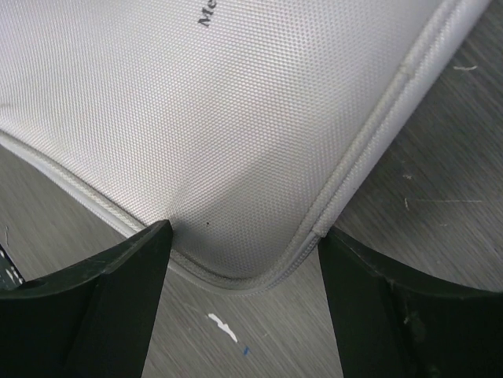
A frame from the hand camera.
Left or right of the claw is the dark pill logo? Answer: left
Robot, how far forward along the gripper's pointing direction is the dark pill logo from your fingertips in centimetres? Just the number. Answer: 5.7
